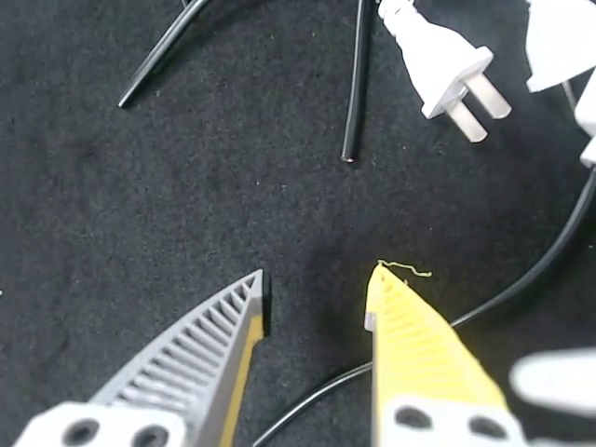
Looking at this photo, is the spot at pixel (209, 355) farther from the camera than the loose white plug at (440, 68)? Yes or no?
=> no
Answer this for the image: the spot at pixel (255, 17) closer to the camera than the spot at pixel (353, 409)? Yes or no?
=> no
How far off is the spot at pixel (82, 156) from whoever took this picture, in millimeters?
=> roughly 165 mm
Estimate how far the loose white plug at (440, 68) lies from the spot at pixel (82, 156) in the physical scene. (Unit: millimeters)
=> roughly 132 mm
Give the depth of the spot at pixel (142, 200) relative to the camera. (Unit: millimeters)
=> roughly 157 mm
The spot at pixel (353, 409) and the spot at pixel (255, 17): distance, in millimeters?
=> roughly 138 mm
